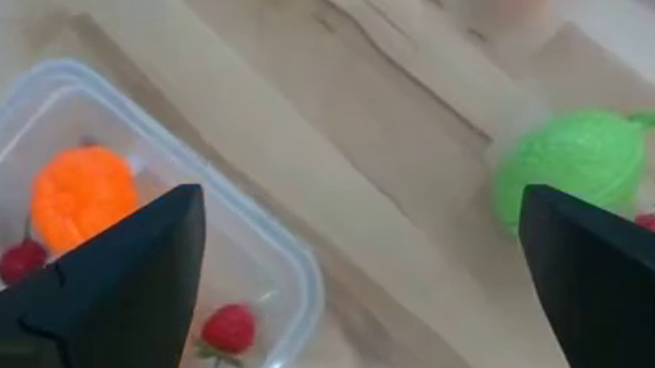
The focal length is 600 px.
Looking down the gripper's axis, the fingertips are behind the green fruit by 13.4 centimeters.
For alignment with the green fruit, the direction of travel is right.
